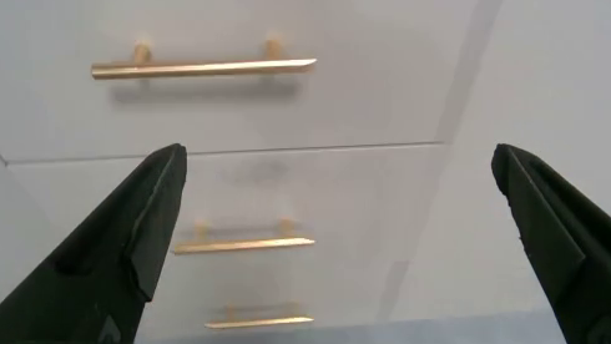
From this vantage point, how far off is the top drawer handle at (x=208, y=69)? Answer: 27.6 centimetres
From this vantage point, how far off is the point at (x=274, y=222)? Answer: 44.3 centimetres
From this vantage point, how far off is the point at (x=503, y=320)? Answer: 78.9 centimetres
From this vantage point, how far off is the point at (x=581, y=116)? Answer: 36.0 centimetres
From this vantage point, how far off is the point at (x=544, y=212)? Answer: 9.4 centimetres
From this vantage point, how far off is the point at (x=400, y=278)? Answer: 58.4 centimetres
